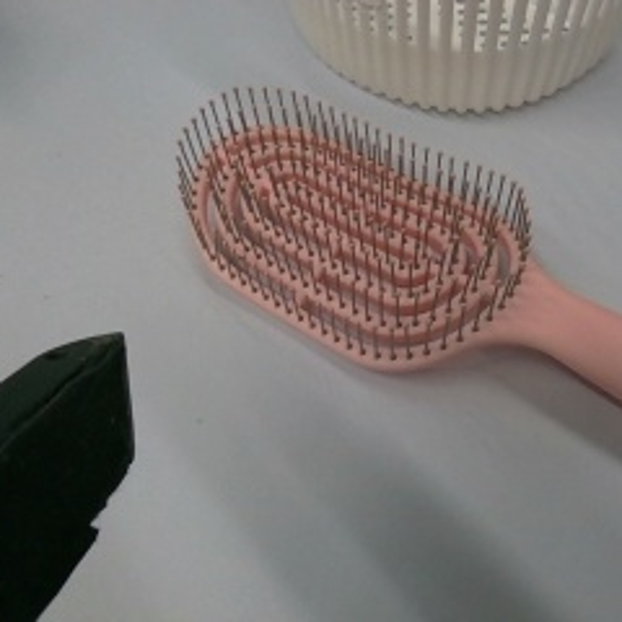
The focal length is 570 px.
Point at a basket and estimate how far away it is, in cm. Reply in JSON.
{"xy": [462, 42], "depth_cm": 19.2}
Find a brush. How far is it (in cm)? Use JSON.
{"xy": [358, 234], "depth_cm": 18.5}
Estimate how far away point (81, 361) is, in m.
0.076
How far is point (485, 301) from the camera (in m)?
0.163
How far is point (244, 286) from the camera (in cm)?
18.7
